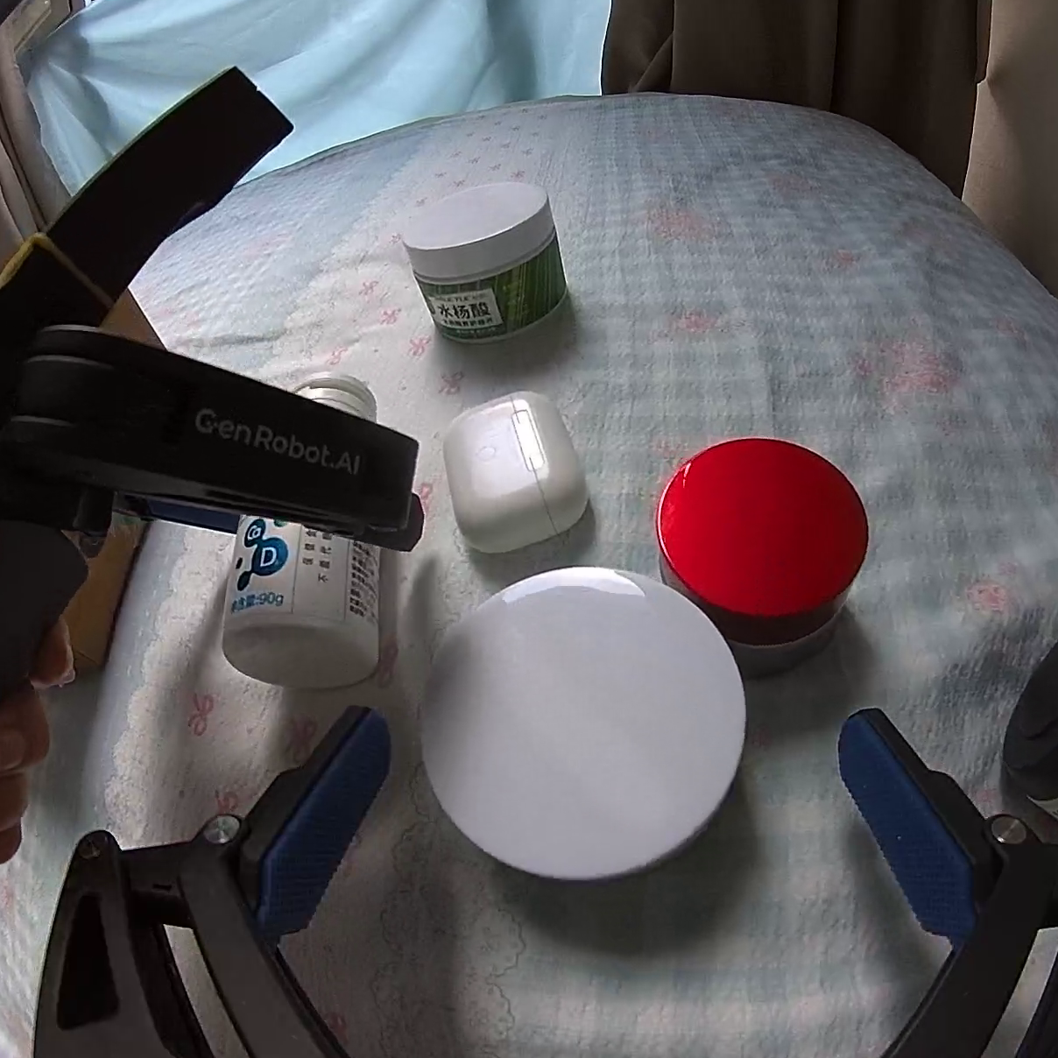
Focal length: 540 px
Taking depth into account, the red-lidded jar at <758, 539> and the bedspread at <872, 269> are 0.210 m apart.
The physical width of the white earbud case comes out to 0.042 m.
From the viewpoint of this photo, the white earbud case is 0.160 m away.
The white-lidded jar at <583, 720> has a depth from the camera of 0.101 m.
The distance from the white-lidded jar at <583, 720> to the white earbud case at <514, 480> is 0.085 m.
